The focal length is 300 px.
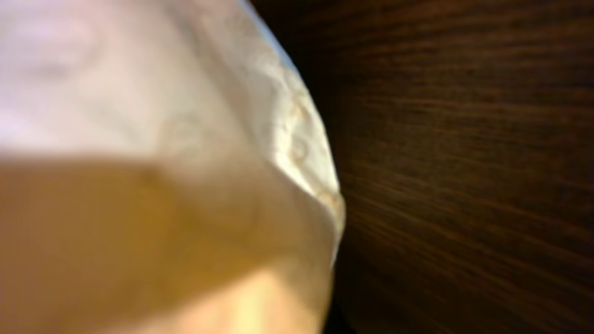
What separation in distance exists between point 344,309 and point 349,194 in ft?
0.165

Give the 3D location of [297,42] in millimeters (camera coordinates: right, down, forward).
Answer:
(1, -27, 66)

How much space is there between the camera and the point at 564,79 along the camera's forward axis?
3.1cm

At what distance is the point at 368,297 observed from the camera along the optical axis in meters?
0.084

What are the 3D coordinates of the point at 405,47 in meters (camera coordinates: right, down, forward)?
(0.017, -0.018, 0.045)

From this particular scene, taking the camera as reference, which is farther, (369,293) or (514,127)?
(369,293)

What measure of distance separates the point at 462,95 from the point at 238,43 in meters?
0.058

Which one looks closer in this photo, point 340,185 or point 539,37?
point 539,37

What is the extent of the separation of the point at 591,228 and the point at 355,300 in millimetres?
68

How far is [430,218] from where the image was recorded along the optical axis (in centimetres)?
5.4

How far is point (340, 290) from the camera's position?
0.098 m

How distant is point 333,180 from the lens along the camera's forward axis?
76 millimetres

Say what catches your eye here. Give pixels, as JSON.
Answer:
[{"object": "bag", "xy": [139, 186]}]

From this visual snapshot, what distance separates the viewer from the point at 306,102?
7.2 centimetres

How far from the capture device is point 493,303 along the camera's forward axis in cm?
5.0

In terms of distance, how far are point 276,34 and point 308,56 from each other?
1.2 centimetres

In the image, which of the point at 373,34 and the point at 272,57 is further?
the point at 272,57

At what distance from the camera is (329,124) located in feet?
0.225
